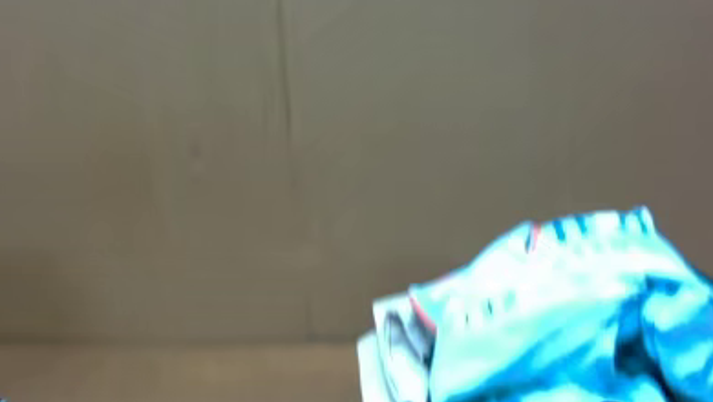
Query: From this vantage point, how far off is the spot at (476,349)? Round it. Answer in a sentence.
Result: The camera is separated from the spot at (476,349) by 0.36 m.
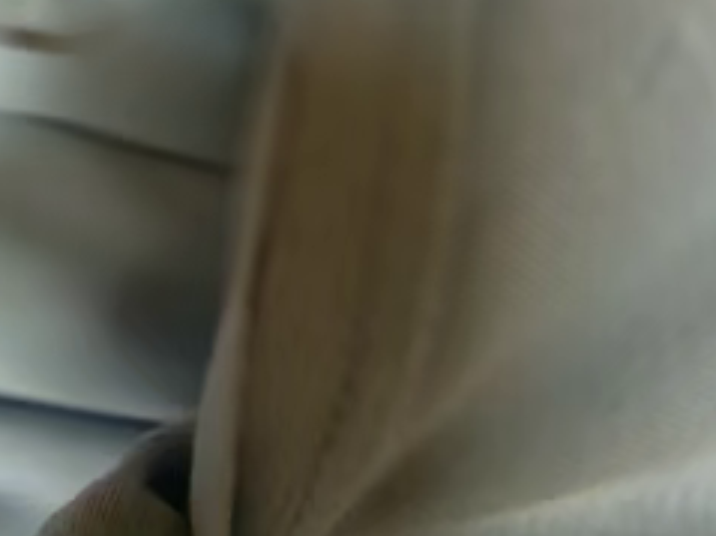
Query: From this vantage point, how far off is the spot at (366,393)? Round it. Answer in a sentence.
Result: The camera is separated from the spot at (366,393) by 0.13 m.
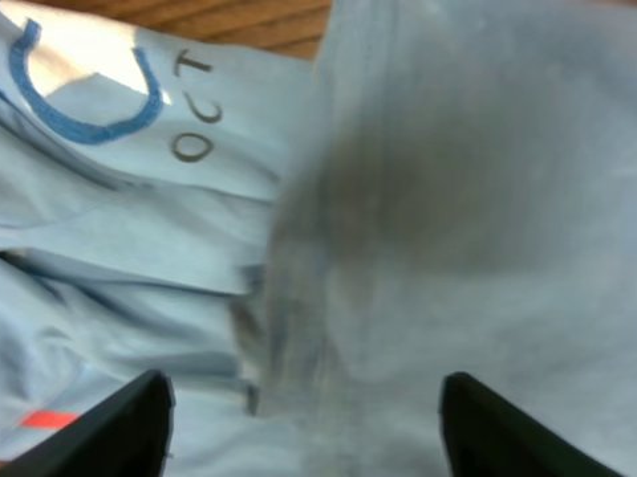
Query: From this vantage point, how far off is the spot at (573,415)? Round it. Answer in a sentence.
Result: The camera is separated from the spot at (573,415) by 0.15 m.
